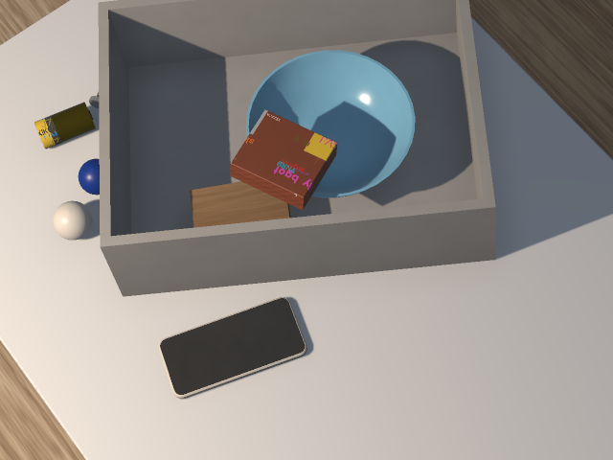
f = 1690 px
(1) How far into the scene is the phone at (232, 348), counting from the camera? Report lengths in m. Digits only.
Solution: 1.76
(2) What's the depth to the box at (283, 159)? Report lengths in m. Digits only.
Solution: 1.75
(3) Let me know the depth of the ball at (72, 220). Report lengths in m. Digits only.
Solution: 1.81
